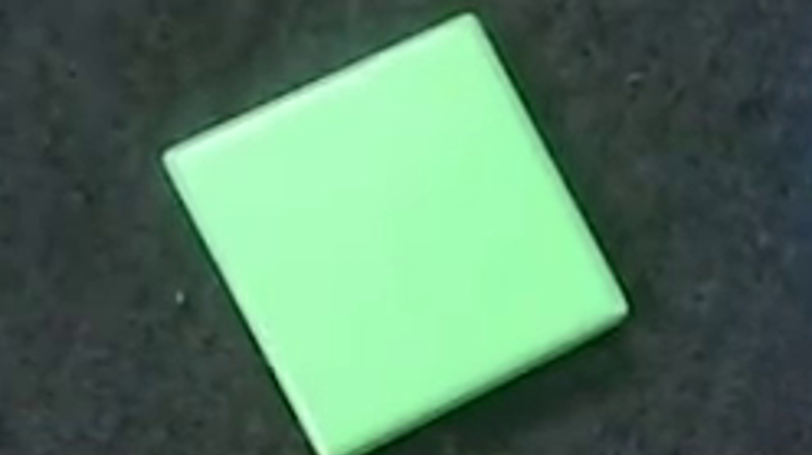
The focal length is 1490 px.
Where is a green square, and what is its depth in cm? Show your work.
Pixel: (397, 240)
Edge pixels: (318, 84), (478, 391)
Size in the image = sqrt((478 - 318)^2 + (391 - 84)^2) = 346 px
Physical size: about 3.5 cm
Depth = focal length * physical size / size in the image = 1490 * 3.5 / 346 = 15.1 cm
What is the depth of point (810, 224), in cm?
16.6
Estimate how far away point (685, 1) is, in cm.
16.6
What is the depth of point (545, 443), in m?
0.160
